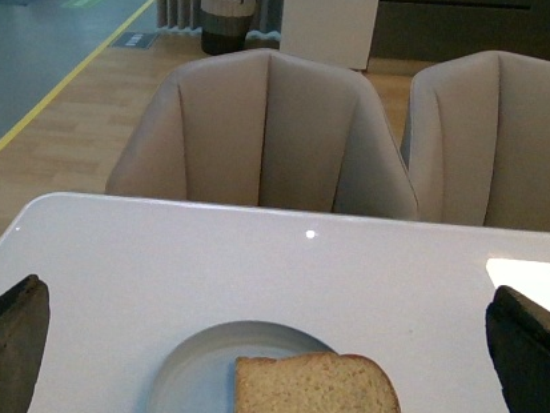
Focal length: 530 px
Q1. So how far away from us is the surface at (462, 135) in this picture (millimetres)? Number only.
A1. 923

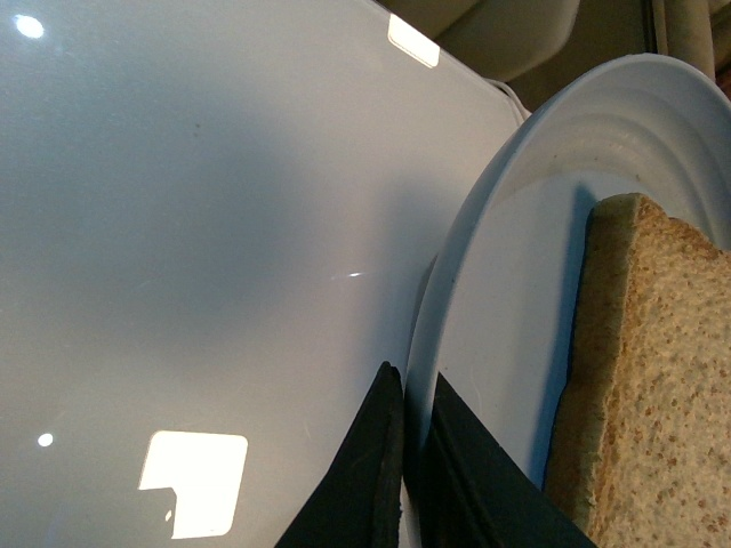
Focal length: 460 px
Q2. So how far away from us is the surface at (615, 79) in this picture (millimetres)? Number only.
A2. 122

